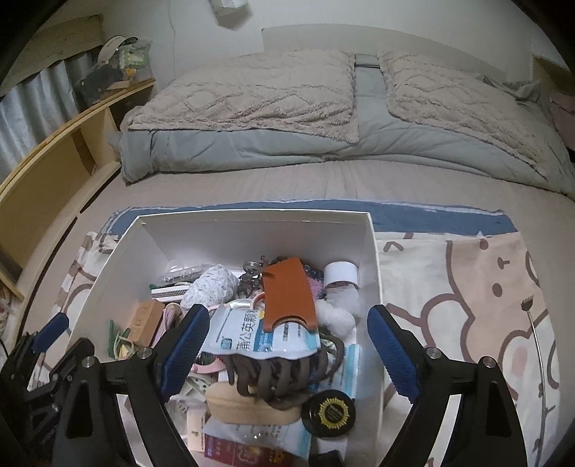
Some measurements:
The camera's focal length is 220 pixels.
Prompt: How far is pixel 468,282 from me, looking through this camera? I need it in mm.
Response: Approximately 252 millimetres.

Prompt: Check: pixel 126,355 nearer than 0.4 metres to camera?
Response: Yep.

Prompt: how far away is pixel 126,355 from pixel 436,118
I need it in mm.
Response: Roughly 823 millimetres.

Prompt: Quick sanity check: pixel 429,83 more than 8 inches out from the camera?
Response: Yep.

